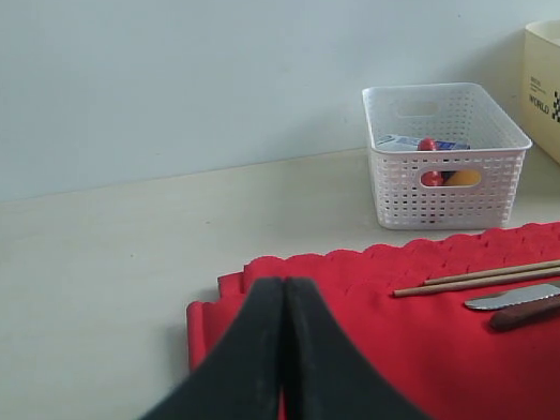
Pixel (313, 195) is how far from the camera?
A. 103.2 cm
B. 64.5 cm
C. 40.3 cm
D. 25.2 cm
B
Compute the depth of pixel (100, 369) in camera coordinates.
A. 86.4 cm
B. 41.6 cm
B
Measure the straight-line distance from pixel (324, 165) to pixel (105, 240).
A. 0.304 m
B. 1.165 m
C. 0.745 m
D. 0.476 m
A
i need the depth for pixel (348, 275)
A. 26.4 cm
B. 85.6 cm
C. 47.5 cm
C
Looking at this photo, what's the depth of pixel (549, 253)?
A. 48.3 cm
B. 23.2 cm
A
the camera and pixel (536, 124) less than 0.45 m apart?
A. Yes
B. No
B
